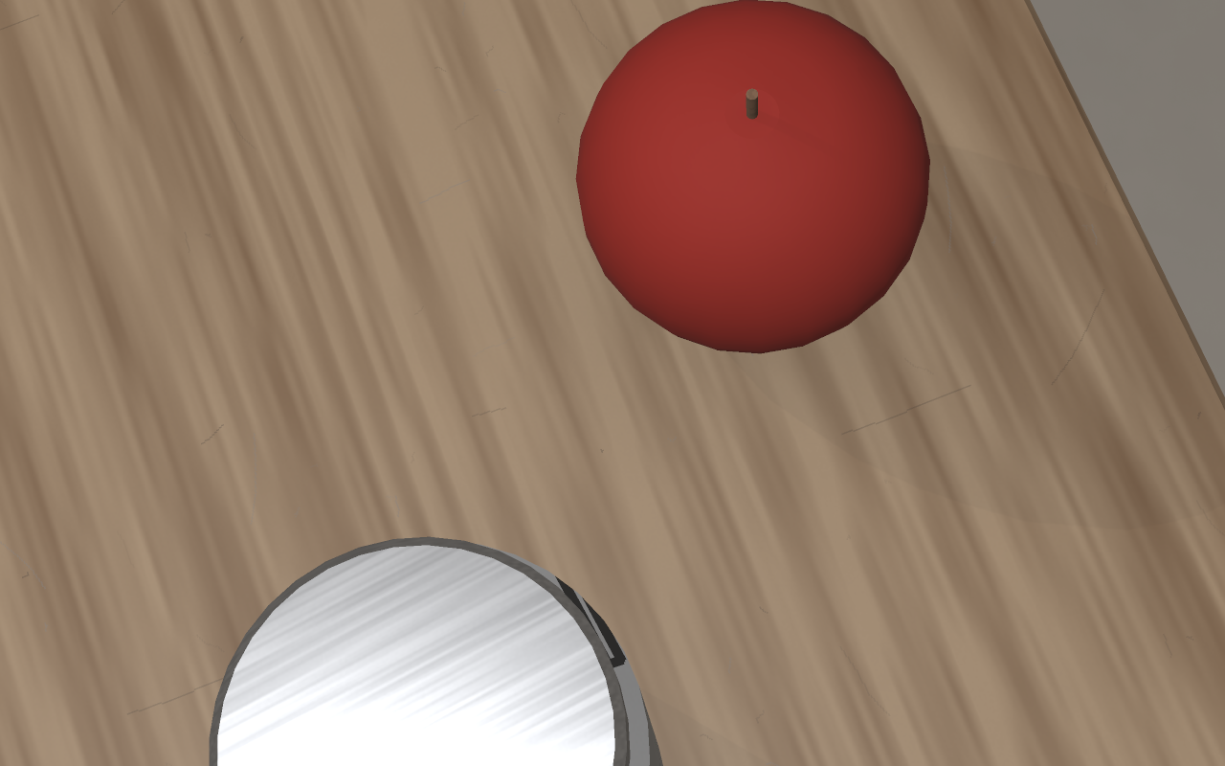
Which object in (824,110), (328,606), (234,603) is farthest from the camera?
(234,603)

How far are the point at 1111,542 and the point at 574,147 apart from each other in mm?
161

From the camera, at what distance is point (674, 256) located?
0.484 metres

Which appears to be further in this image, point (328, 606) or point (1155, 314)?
point (1155, 314)

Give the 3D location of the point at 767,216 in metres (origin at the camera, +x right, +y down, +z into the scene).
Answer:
(0.033, -0.035, 0.476)

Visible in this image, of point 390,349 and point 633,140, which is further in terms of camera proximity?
point 390,349

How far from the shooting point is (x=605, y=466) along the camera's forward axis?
534 millimetres

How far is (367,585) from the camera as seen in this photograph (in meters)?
0.410

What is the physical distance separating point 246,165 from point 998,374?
0.192 metres

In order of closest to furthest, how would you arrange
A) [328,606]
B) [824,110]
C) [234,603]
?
1. [328,606]
2. [824,110]
3. [234,603]

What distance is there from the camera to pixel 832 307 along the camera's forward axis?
493 mm

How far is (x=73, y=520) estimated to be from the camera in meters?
0.538

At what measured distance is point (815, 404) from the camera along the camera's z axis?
535mm

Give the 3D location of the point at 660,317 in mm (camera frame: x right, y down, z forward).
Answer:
(11, -15, 502)

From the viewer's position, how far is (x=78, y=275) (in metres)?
0.556

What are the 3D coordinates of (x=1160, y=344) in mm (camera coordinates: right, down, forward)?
(130, -9, 534)

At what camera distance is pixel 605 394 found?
21.21 inches

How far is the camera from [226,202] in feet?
1.833

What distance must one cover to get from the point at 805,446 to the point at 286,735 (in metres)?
0.173

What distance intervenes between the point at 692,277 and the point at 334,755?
0.457 feet

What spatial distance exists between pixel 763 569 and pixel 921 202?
93 mm

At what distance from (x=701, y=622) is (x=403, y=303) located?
10.7 cm
